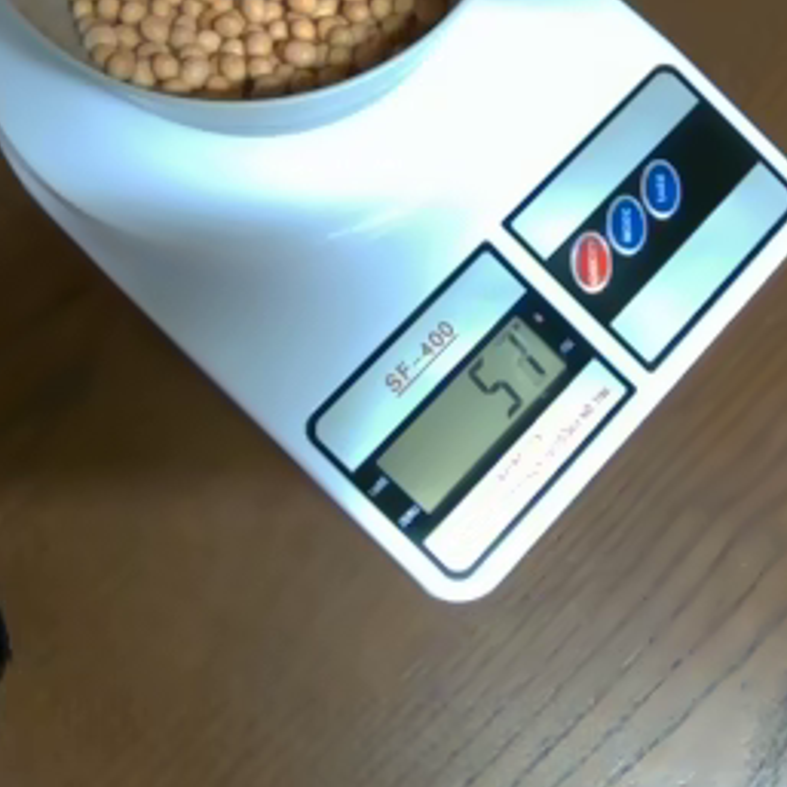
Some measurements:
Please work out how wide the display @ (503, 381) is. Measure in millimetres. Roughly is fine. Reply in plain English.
Somewhere near 19 mm.
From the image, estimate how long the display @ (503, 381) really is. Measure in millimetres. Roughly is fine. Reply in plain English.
Around 51 mm long.
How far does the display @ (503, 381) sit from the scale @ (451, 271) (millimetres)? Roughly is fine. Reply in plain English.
Somewhere around 31 mm.
